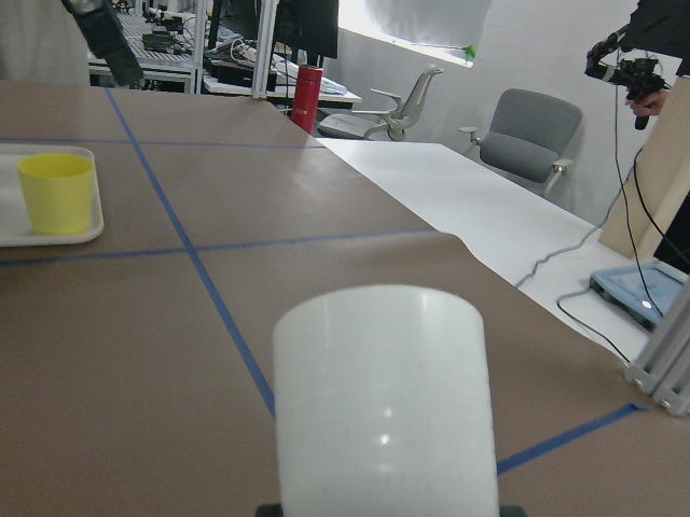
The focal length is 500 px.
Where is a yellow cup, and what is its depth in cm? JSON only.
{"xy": [56, 180], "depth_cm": 52.3}
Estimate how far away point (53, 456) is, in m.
0.34
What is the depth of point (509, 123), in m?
2.76
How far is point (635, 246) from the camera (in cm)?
114.0
